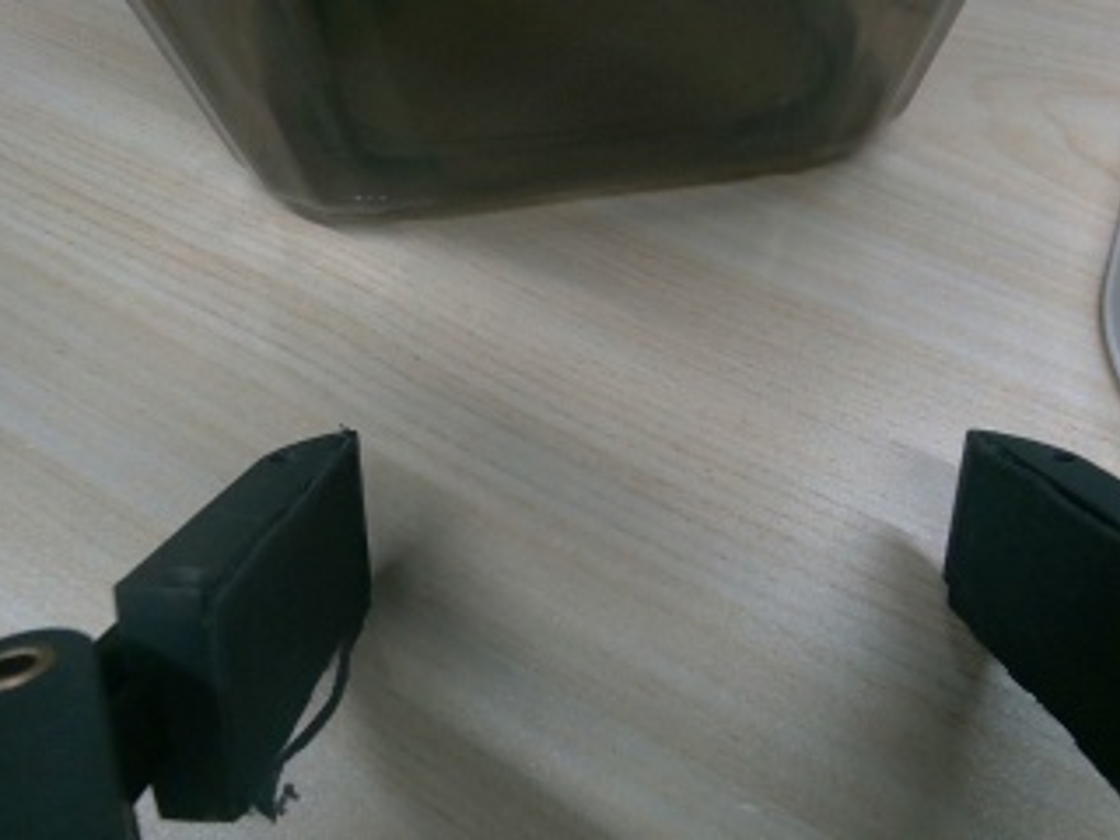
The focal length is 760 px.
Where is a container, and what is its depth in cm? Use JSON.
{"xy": [397, 106], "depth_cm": 11.2}
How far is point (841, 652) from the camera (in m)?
0.099
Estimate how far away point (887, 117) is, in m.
0.138
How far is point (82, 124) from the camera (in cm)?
15.0
